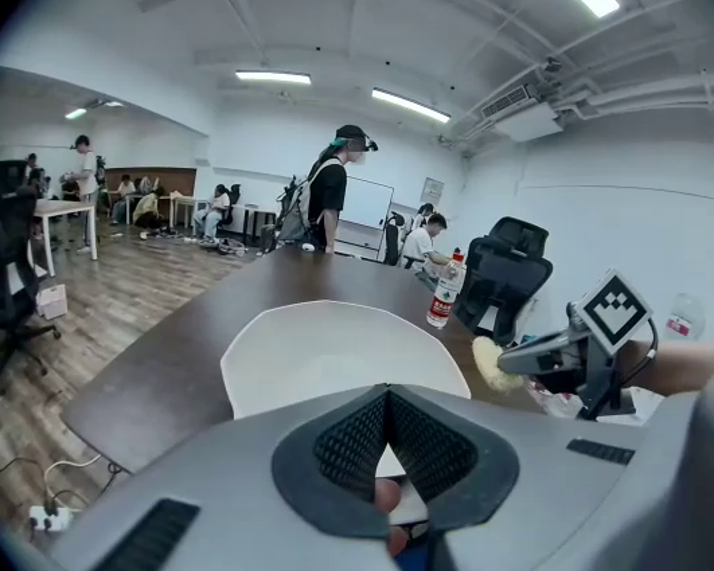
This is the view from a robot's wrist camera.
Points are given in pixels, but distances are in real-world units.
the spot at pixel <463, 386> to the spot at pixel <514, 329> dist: 1418 mm
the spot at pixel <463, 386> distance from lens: 241 mm
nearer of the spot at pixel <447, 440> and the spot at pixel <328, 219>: the spot at pixel <447, 440>
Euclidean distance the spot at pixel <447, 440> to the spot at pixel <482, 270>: 1360 mm
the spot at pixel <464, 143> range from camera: 3829 mm
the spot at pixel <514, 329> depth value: 1220 mm
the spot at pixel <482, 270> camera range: 1166 mm
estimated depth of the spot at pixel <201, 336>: 359 mm
